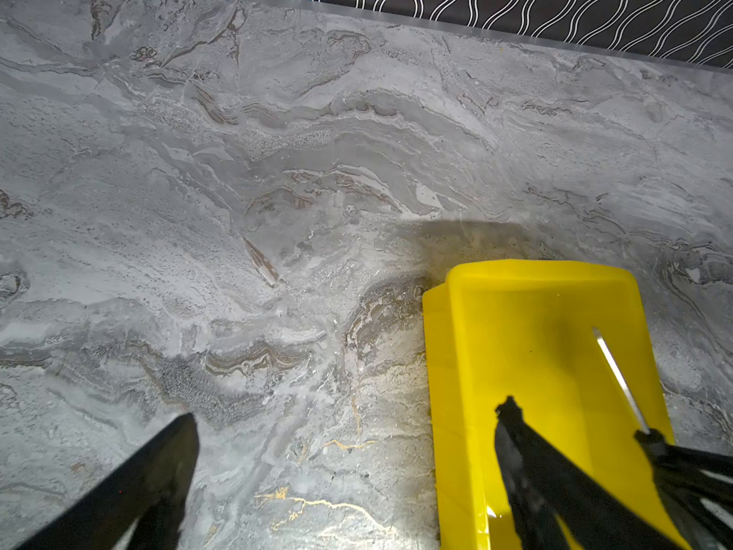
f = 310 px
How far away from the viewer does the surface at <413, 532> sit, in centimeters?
Roughly 26.8 centimeters.

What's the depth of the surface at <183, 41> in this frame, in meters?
About 0.314 meters from the camera.

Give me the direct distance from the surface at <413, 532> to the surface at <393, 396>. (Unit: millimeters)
~101 millimeters

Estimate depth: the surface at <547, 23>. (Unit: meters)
The depth is 0.435 meters.

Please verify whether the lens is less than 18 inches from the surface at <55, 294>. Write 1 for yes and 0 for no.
1

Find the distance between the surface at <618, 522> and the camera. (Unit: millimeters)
Around 65 millimeters.

